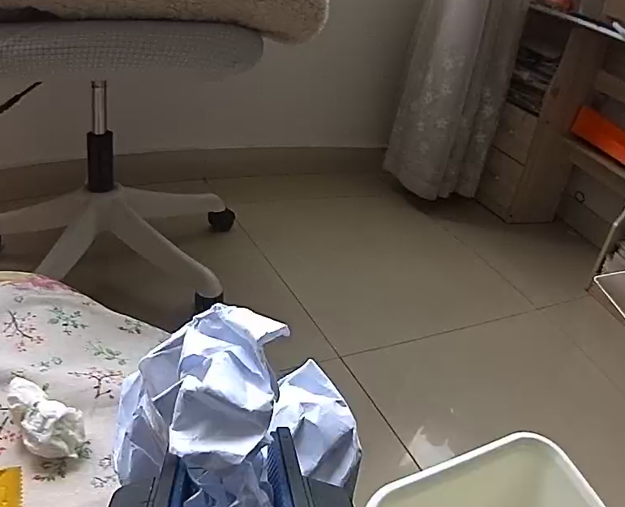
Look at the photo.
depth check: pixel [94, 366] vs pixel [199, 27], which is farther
pixel [199, 27]
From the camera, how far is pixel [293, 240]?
about 46.3 inches
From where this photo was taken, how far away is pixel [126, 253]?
about 38.9 inches
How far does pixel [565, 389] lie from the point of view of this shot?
about 35.6 inches
